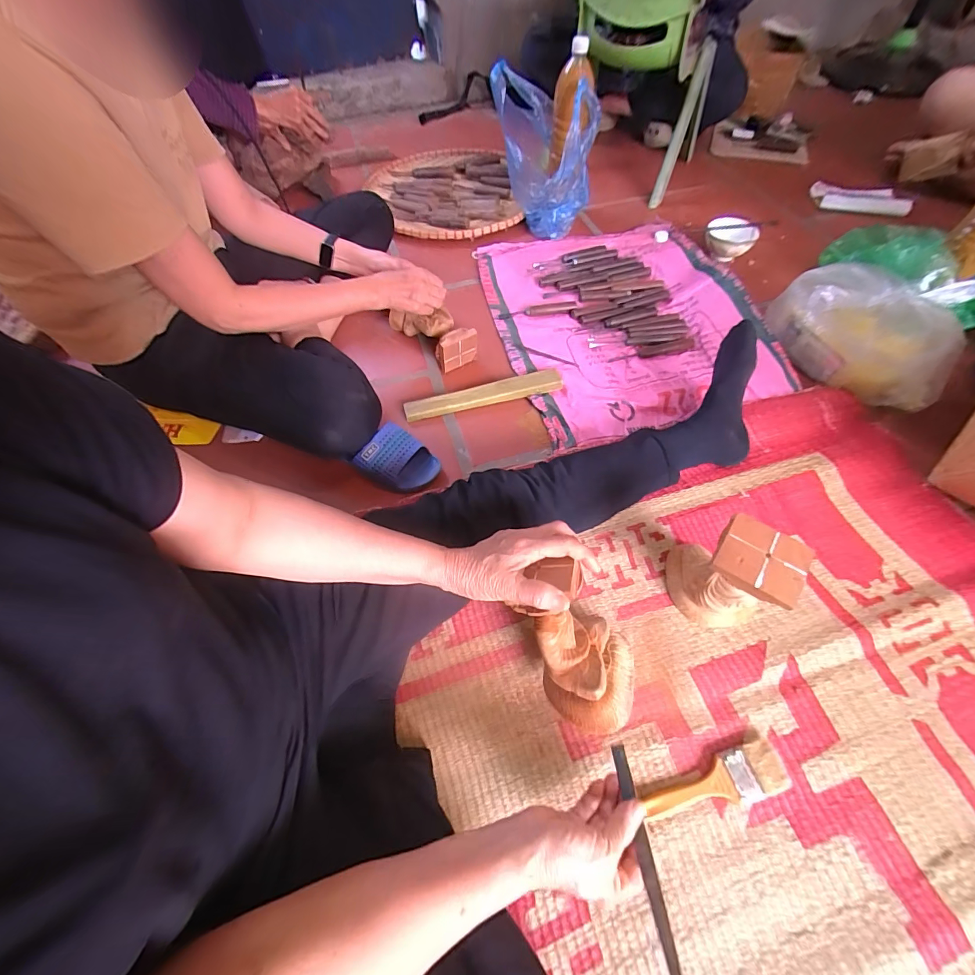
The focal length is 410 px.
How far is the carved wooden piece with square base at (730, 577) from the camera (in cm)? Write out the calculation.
Endpoints: (665, 568), (810, 568)
True size ≈ 16.9 cm
Size in pixels = 810 − 665 = 145 px
Distance from the camera = focal length × true size / size in pixels = 410 × 16.9 / 145 = 47.8 cm
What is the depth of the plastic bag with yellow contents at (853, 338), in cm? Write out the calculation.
Endpoints: (775, 298), (947, 383)
True size ≈ 32.8 cm
Size in pixels = √((947 − 775)² + (383 − 298)²) = 192 px
Distance from the camera = focal length × true size / size in pixels = 410 × 32.8 / 192 = 70.0 cm
